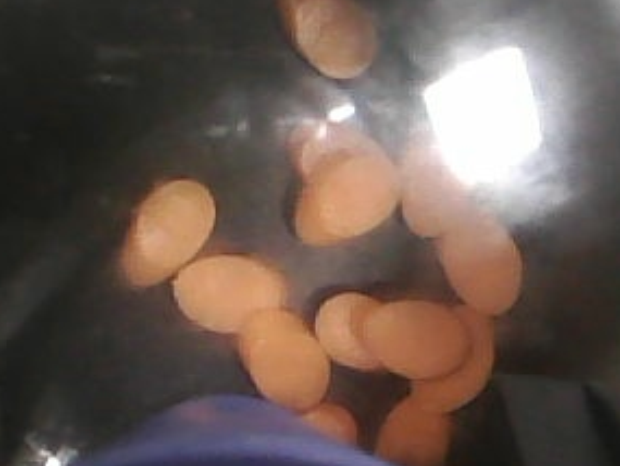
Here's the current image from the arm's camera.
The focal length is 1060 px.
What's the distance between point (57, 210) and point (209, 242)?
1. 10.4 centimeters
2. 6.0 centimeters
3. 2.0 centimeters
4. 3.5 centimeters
4
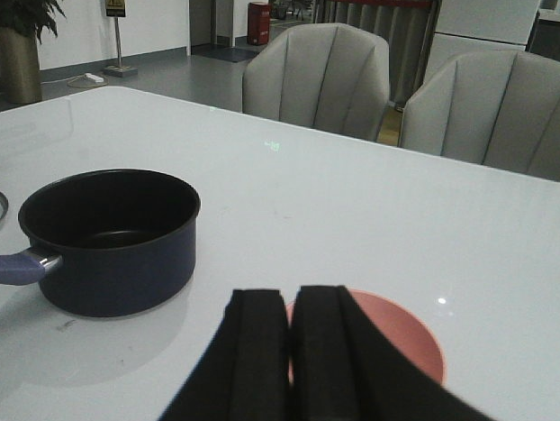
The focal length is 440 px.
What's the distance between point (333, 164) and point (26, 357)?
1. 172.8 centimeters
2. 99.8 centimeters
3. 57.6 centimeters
3
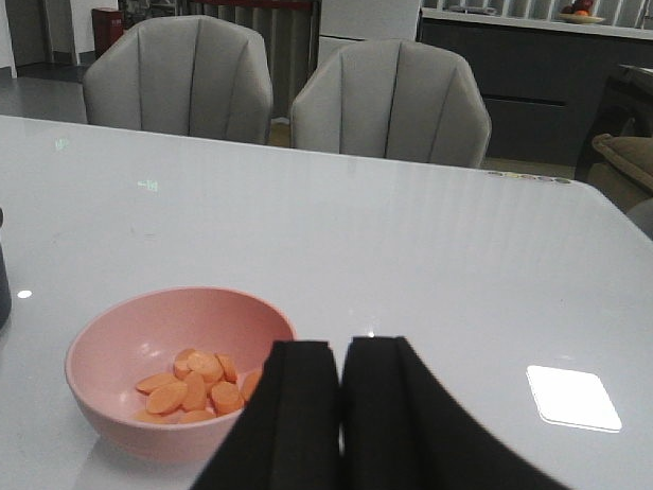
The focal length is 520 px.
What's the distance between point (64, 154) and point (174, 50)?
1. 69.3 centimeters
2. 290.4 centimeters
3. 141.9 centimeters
1
